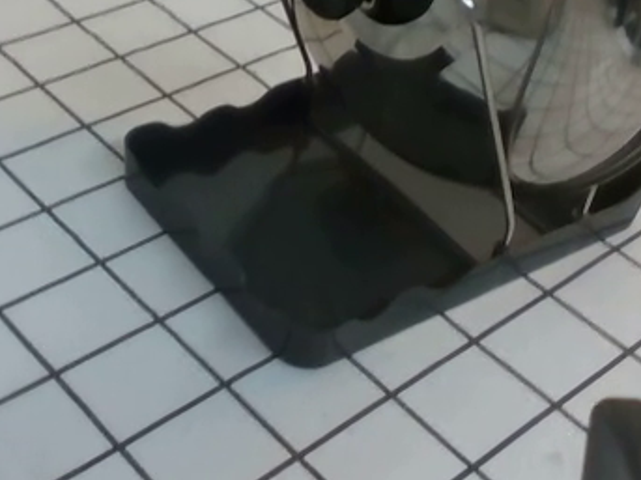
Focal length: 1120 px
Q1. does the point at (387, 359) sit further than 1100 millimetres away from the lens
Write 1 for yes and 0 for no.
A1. 0

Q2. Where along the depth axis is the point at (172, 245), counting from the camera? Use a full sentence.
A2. The point at (172, 245) is at a depth of 481 millimetres.

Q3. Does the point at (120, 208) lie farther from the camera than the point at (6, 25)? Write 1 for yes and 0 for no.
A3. 0

